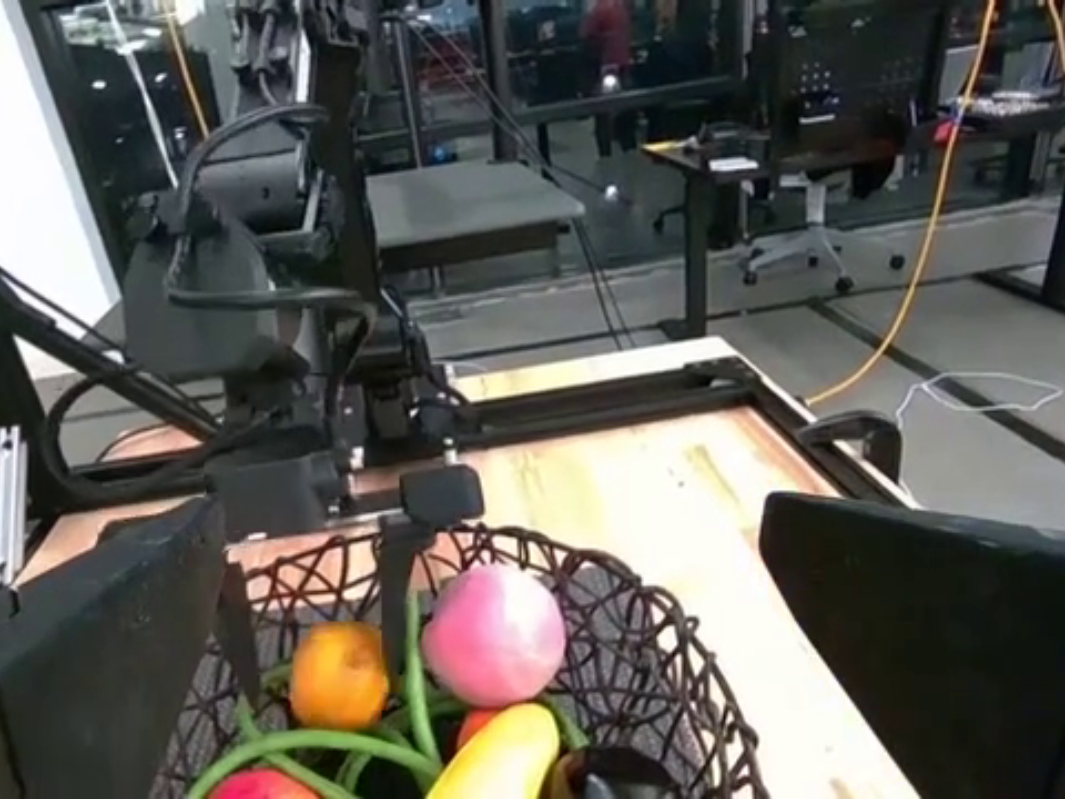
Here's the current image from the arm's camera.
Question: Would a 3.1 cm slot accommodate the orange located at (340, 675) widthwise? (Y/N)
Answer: N.

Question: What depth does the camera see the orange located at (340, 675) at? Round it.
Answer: Close to 0.37 m.

